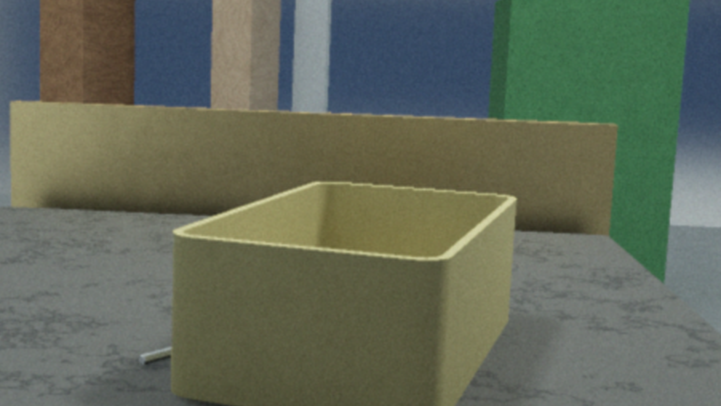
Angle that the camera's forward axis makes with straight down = 82°
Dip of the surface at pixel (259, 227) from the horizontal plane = 90°
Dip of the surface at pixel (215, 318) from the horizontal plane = 90°
